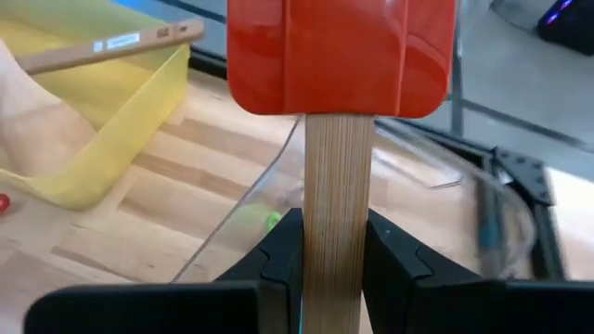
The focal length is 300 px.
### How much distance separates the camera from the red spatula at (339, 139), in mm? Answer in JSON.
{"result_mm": 85}

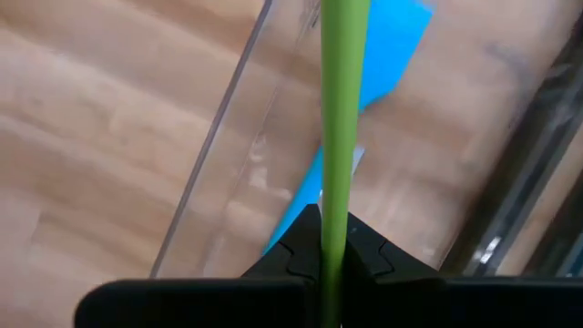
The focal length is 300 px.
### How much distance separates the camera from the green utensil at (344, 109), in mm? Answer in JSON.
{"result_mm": 59}

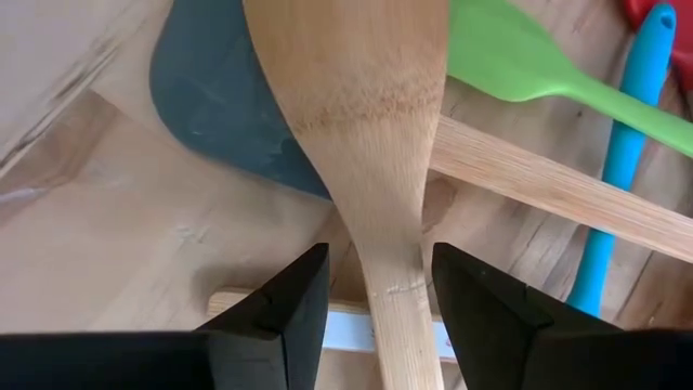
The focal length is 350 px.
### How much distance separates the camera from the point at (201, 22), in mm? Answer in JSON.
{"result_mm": 110}

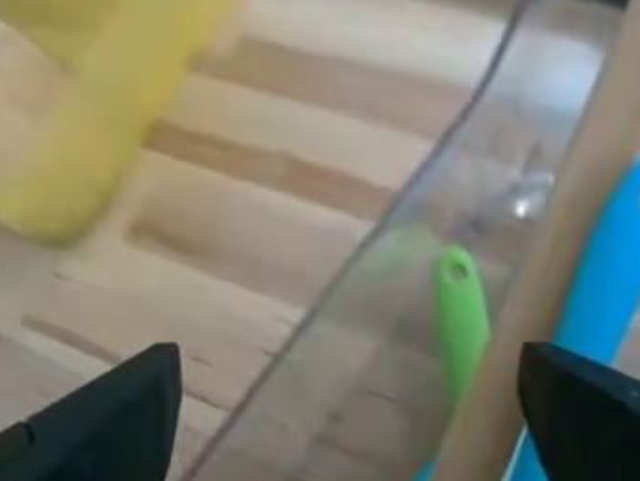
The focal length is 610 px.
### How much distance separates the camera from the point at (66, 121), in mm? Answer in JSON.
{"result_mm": 207}

